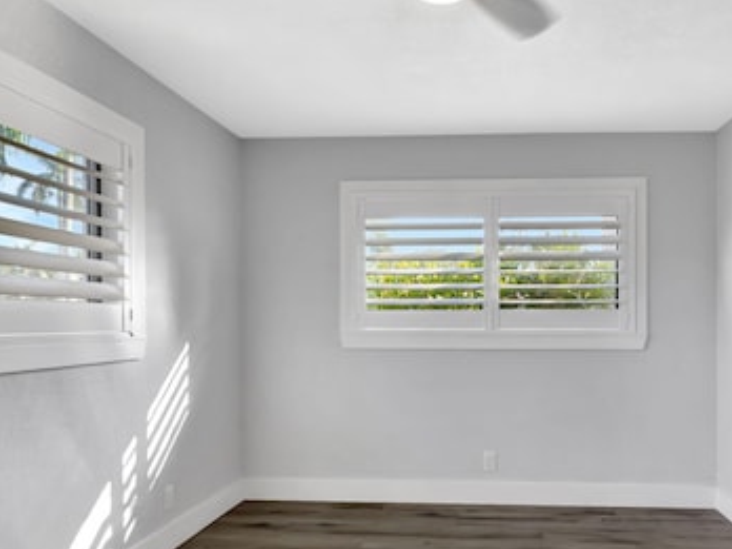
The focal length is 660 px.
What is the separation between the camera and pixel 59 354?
2.85 meters

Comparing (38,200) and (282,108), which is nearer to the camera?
(38,200)

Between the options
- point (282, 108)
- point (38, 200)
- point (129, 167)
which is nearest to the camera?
point (38, 200)

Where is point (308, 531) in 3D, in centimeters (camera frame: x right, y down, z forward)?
(-33, 153, 390)

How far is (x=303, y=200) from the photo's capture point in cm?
476

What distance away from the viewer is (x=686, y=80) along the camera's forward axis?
3.35m

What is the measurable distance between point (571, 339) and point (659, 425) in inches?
32.5

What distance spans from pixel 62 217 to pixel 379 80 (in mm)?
1632

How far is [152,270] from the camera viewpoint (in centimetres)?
366

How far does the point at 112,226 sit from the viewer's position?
3.25 metres

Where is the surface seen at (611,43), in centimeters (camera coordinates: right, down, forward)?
(110, -102, 294)

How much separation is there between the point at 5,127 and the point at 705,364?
13.0 ft

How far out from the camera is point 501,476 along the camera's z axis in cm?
430

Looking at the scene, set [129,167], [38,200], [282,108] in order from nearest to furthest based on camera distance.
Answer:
[38,200] → [129,167] → [282,108]

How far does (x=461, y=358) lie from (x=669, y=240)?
160 cm

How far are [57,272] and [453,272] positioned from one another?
7.72 feet

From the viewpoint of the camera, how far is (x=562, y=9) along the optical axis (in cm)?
265

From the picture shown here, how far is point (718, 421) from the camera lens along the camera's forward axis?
4.01 meters

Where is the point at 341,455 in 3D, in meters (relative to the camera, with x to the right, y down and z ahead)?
(-0.15, 1.25, 4.54)

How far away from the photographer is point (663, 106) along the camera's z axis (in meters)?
3.74

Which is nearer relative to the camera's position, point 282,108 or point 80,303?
point 80,303

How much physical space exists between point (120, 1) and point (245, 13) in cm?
46
